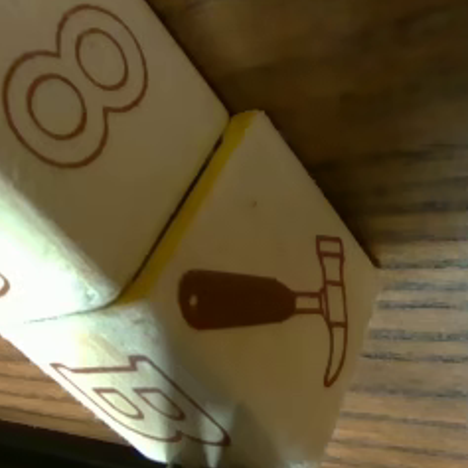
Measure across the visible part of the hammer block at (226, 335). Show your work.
Actual span ≈ 3.8 cm
Edge pixels: (119, 432), (344, 230)
Span in the image = sqrt((344 - 119)^2 + (432 - 230)^2) = 302 px
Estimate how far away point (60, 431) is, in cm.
19.9
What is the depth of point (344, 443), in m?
0.13
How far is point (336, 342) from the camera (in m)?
0.08
